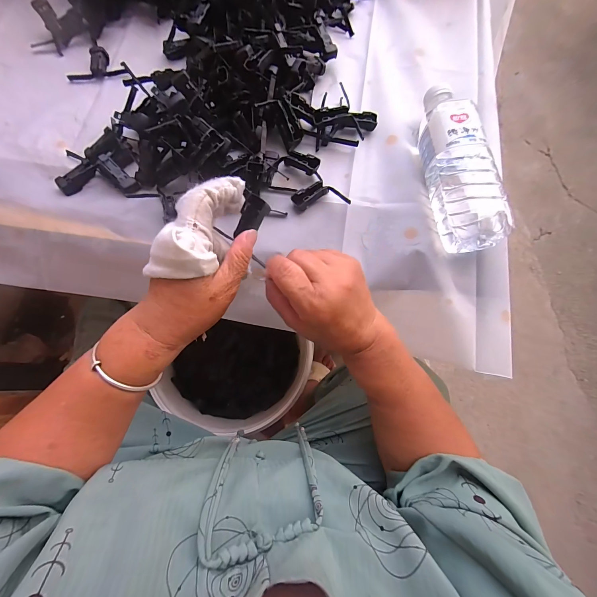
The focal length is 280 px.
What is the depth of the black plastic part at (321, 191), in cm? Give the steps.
Opposite edges: (294, 208), (348, 198)
Physical size ≈ 6.6 cm
Size in pixels = √((348 - 294)² + (208 - 198)²) = 55 px
Distance = focal length · physical size / size in pixels = 280 · 6.6 / 55 = 33.6 cm
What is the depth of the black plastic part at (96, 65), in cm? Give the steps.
Opposite edges: (67, 79), (125, 69)
Physical size ≈ 8.2 cm
Size in pixels = √((125 - 67)² + (79 - 69)²) = 59 px
Distance = focal length · physical size / size in pixels = 280 · 8.2 / 59 = 38.9 cm
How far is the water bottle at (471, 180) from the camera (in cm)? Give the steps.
Opposite edges: (438, 86), (480, 250)
Physical size ≈ 19.6 cm
Size in pixels = √((480 - 438)² + (250 - 86)²) = 169 px
Distance = focal length · physical size / size in pixels = 280 · 19.6 / 169 = 32.5 cm
